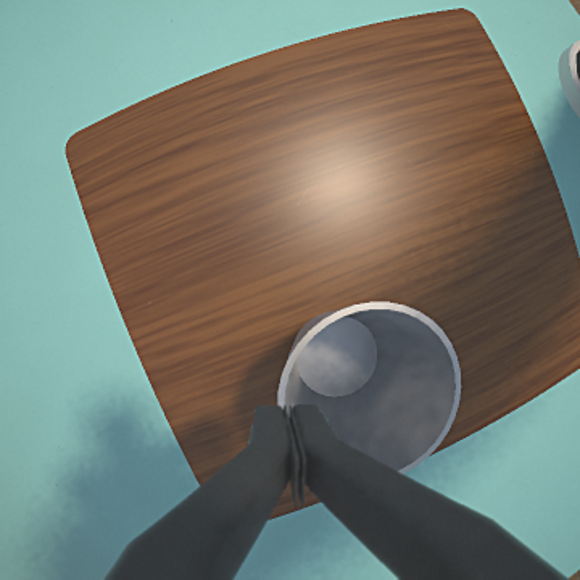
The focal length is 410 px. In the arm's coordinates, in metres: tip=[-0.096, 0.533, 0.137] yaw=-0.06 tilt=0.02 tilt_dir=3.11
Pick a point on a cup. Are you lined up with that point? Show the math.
Cup: pixel (377, 379)
Going straight down, the gripper lands at: (273, 342)
Error right in the image ≈ 0.068 m
Error up in the image ≈ -0.023 m
Image right, in the arm's axes = (cos(yaw), sin(yaw)) = (cos(-0.06), sin(-0.06)) = (0.998, -0.060)
Image up, in the arm's axes = (-sin(yaw), cos(yaw)) = (0.060, 0.998)
Move = error right × image right + error up × image up = 0.068 × (0.998, -0.060) + (-0.023) × (0.060, 0.998) = (0.066, -0.027) m
New position = tip + move = (-0.096, 0.533) + (0.066, -0.027) = (-0.030, 0.506) m
Distance to move = √(0.066² + (-0.027)²) = 0.071 m
Lined up (within 0.02 m)? 0.071 ≥ 0.02, so no
